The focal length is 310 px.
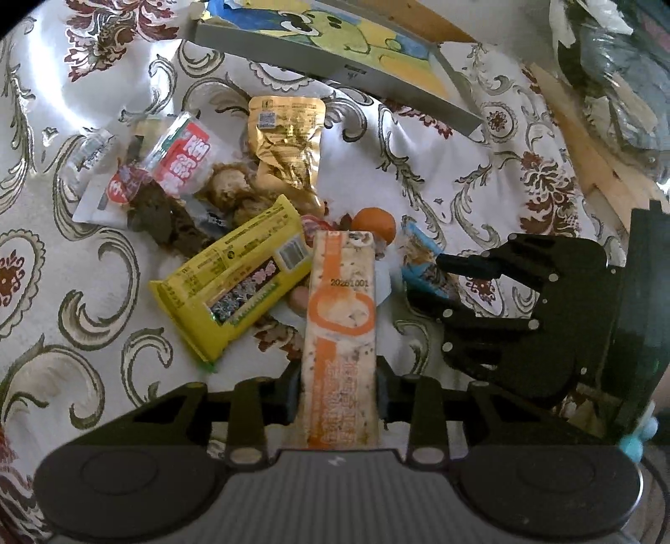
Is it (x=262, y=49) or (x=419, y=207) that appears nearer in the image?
(x=262, y=49)

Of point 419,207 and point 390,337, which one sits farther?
point 419,207

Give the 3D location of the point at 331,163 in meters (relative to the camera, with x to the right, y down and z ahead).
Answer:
(-0.006, -0.113, 0.260)

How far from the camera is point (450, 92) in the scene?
1.208ft

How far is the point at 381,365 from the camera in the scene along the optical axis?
0.132 meters

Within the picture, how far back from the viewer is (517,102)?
35.7 centimetres

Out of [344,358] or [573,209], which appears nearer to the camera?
[344,358]

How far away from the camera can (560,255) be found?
0.173 m

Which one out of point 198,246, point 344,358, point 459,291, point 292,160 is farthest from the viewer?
point 459,291

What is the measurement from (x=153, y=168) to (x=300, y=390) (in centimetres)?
16.0

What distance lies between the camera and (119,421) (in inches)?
2.47

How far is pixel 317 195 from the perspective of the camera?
9.98 inches

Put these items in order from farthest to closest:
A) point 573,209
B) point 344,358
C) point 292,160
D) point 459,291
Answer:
point 573,209, point 459,291, point 292,160, point 344,358

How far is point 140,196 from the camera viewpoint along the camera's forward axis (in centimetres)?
15.2

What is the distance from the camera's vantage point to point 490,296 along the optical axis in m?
0.276

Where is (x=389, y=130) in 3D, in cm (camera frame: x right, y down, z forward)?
(4.7, -14.6, 25.5)

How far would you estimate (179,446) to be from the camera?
0.058 meters

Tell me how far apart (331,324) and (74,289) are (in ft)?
0.460

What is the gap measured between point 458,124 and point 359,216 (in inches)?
8.28

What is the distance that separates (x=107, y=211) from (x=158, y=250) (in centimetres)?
4.4

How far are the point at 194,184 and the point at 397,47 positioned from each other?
16.95 inches

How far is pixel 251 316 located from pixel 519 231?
34.2 cm

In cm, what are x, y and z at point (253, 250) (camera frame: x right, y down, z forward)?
(-4.9, -2.3, 17.4)
